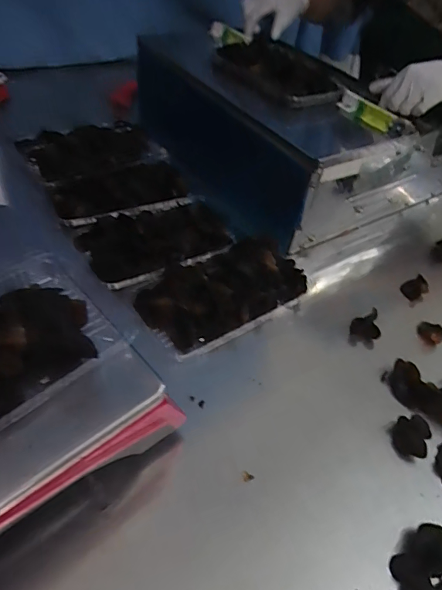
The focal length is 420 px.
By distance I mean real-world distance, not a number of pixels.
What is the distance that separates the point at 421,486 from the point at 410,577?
8.6 cm

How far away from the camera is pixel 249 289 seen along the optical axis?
0.54m

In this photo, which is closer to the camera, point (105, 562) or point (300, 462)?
point (105, 562)

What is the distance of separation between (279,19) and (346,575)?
0.88 m

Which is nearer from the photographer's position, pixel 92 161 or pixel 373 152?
pixel 373 152

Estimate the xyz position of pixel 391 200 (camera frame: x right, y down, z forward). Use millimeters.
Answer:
(284, -157, 704)

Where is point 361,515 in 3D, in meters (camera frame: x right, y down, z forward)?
(0.129, 0.203, 0.390)

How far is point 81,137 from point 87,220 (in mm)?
181

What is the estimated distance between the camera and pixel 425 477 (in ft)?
1.39

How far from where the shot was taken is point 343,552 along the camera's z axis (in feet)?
1.20

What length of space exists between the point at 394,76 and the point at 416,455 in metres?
0.54

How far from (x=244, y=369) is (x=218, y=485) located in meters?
0.13

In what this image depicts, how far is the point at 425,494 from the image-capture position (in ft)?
1.35

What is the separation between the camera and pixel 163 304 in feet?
1.70

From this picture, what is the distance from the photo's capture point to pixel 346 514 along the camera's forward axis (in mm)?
390

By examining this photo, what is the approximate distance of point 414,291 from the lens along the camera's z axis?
60.7 centimetres

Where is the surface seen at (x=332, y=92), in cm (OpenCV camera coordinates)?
(16.5, -30.0, 62.9)

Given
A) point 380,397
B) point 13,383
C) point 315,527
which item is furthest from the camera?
point 380,397

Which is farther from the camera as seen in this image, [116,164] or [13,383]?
[116,164]

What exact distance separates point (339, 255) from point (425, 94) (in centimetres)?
26.4

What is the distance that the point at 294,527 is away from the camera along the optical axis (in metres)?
0.38

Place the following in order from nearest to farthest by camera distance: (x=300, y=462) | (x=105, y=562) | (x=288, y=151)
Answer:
(x=105, y=562) → (x=300, y=462) → (x=288, y=151)

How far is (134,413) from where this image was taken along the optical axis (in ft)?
1.06
